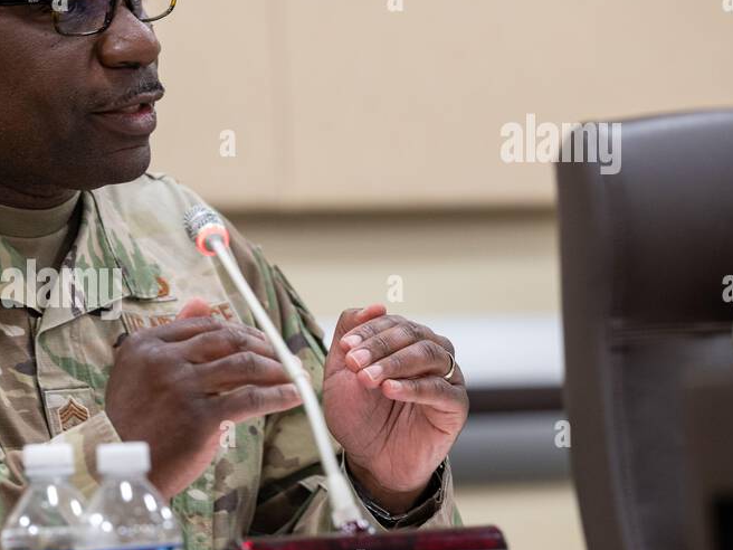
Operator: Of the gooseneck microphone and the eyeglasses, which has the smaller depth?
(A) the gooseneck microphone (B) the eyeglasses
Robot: (A)
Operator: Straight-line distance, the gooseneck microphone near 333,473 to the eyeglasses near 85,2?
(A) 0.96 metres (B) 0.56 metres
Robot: (B)
